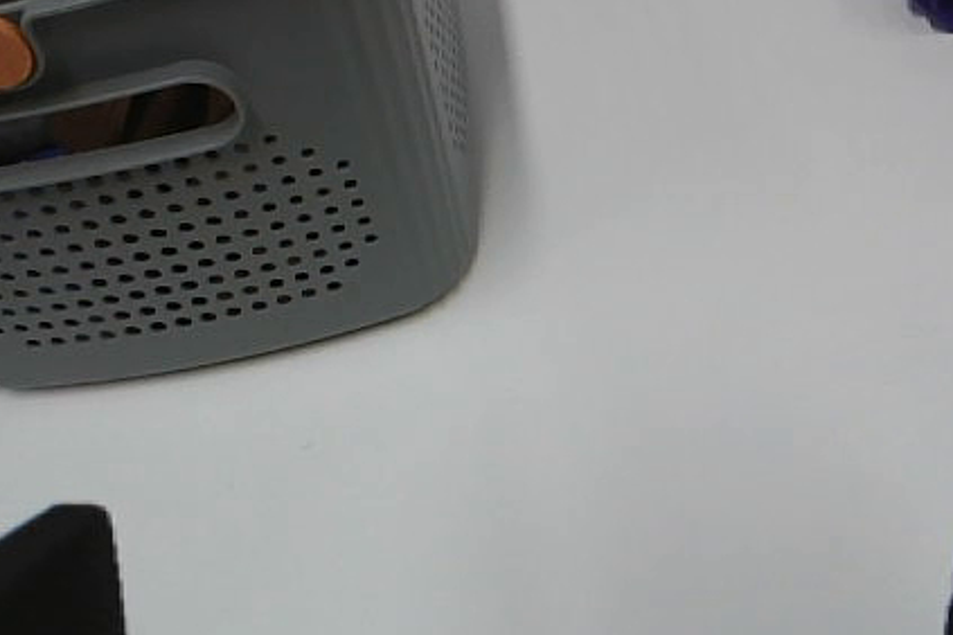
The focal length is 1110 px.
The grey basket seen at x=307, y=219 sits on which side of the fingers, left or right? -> left
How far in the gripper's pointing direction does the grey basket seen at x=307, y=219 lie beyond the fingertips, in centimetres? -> 29.3 centimetres from the fingertips.
